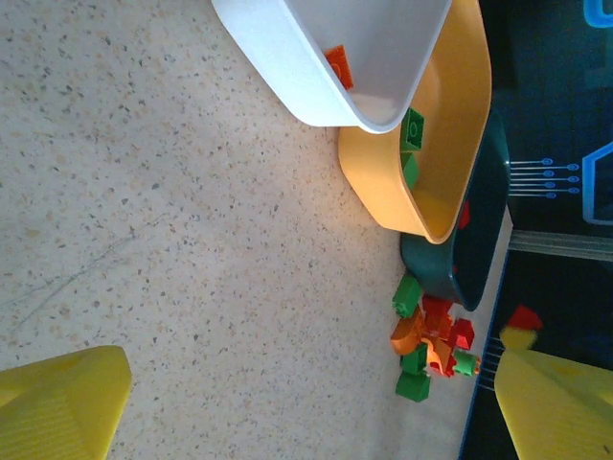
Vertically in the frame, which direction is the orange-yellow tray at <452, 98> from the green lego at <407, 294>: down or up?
up

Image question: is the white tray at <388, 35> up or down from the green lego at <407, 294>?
up

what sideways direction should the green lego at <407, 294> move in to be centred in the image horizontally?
left

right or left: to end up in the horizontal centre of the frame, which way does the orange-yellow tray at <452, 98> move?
left

